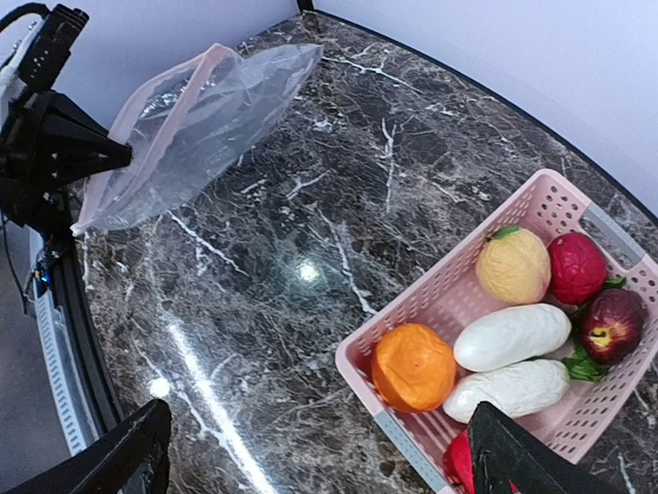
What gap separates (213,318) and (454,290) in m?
0.281

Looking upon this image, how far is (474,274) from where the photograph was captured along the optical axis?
36.1 cm

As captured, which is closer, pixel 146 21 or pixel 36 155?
pixel 36 155

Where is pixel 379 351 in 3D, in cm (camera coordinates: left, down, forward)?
(-5.3, 9.1, 29.8)

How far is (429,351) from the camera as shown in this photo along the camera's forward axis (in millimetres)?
288

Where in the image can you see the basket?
(452, 278)

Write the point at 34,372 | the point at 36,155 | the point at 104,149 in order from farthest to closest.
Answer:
the point at 34,372 → the point at 104,149 → the point at 36,155

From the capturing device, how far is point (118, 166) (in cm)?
23.6

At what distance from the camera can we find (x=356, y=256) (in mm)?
406

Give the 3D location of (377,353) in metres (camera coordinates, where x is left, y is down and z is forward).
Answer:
(-0.051, 0.093, 0.297)

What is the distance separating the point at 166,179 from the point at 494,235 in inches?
11.83

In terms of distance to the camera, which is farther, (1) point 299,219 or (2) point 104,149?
(1) point 299,219

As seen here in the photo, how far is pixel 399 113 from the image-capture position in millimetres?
499

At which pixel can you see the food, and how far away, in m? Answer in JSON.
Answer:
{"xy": [511, 337], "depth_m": 0.261}

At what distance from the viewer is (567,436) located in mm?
230

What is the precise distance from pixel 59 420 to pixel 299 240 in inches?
17.65

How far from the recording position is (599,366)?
0.862 feet

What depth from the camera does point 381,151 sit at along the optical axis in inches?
18.53

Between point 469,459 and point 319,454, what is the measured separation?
0.500 ft
